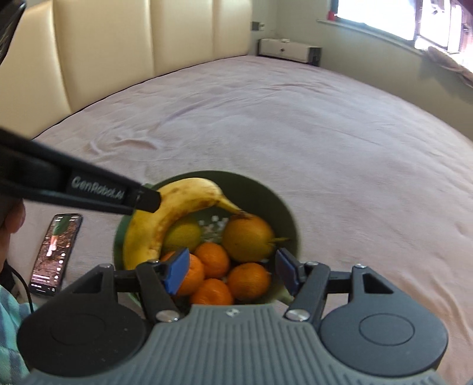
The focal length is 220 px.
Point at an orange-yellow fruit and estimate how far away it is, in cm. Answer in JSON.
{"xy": [214, 257], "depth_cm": 24.3}
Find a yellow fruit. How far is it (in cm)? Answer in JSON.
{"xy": [247, 237], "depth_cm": 24.3}
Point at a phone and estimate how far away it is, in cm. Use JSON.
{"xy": [59, 238], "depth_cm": 27.9}
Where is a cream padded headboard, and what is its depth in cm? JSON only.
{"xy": [74, 52], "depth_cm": 55.0}
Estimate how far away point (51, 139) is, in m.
0.538
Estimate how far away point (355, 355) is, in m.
0.038
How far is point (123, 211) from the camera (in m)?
0.093
